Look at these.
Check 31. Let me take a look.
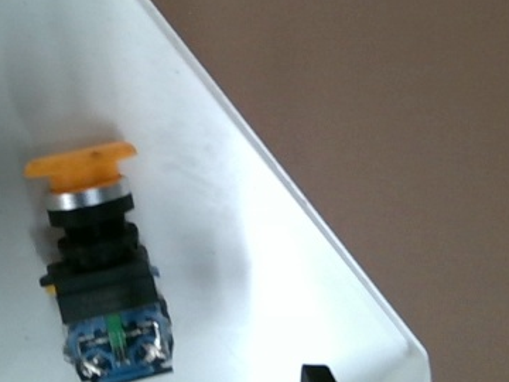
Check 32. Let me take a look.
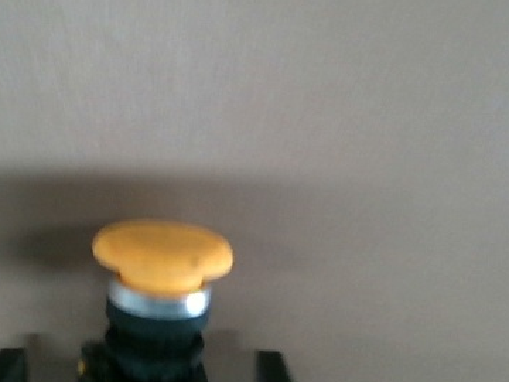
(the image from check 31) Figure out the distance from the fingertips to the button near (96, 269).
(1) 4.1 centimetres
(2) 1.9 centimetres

(1) 4.1 centimetres

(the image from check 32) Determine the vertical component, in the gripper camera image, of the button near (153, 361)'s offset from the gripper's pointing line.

up: 1.4 centimetres

